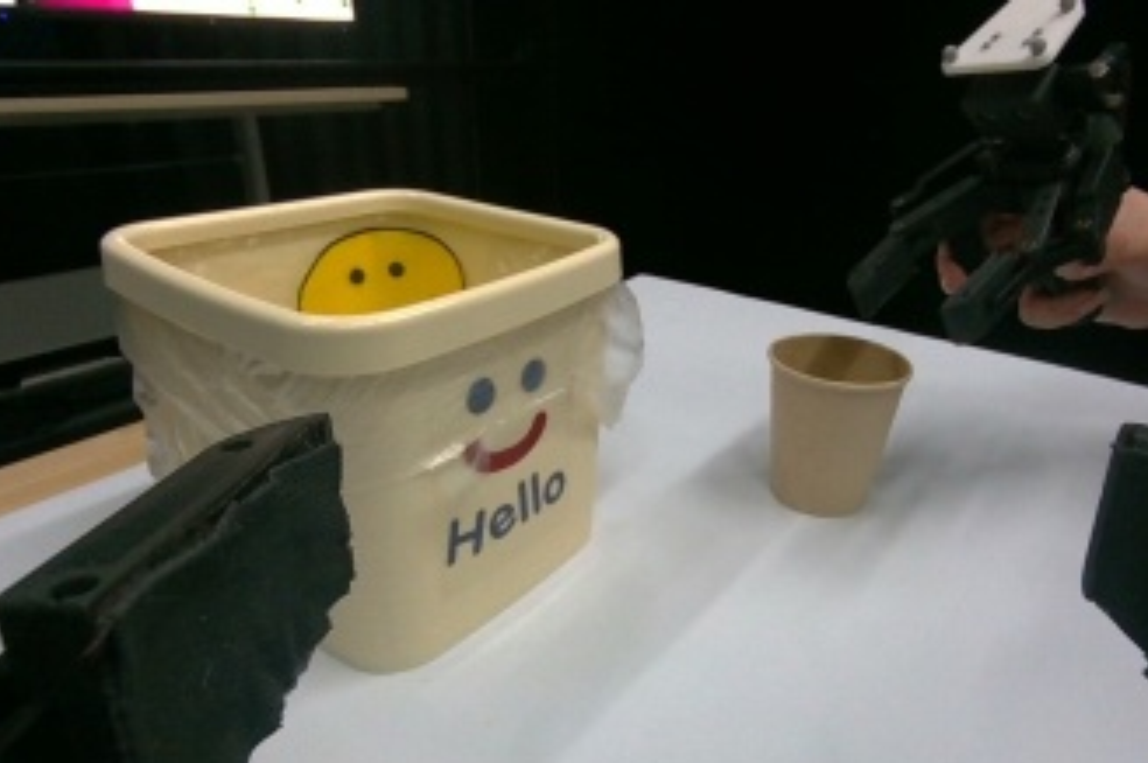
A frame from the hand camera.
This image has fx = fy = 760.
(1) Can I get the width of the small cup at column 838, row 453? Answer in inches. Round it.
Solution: 2
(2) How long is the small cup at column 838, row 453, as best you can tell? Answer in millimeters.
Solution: 99
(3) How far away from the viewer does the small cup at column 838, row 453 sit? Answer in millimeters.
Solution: 386
